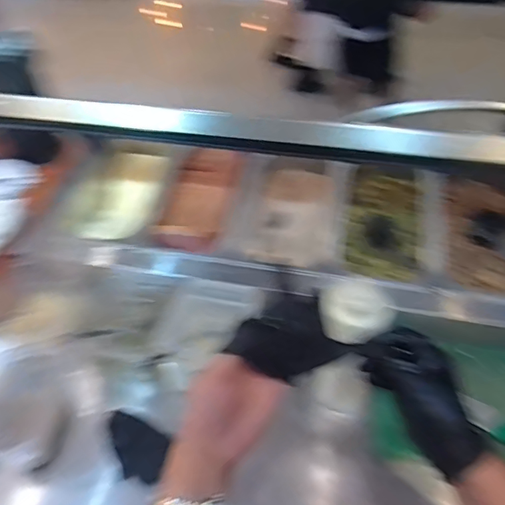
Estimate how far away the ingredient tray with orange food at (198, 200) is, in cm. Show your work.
Edge pixels: (222, 149), (177, 249)
True size ~ 21.7 cm
Size in the image = sqrt((222 - 177)**2 + (249 - 149)**2) = 110 px
Focal length ~ 470 px
Distance = focal length * true size / size in the image = 470 * 21.7 / 110 = 92.7 cm
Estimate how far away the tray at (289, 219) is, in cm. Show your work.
Edge pixels: (289, 159), (289, 264)
True size ~ 20.8 cm
Size in the image = 264 - 159 = 105 px
Distance = focal length * true size / size in the image = 470 * 20.8 / 105 = 93.1 cm
